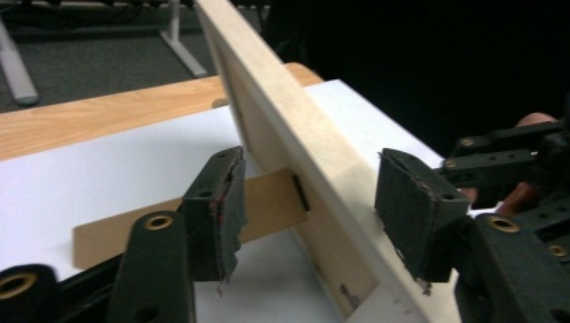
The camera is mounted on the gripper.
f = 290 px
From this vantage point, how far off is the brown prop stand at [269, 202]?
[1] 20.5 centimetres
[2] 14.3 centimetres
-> 1
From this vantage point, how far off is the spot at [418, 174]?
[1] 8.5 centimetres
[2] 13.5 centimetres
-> 1
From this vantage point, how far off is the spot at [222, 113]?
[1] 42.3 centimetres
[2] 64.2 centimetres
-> 1
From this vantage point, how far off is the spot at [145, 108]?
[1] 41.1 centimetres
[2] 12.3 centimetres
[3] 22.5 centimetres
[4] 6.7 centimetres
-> 1
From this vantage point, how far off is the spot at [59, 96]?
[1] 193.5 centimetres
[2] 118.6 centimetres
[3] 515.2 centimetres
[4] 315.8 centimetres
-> 2
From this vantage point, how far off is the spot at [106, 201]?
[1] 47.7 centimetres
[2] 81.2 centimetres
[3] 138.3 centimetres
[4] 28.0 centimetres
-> 4
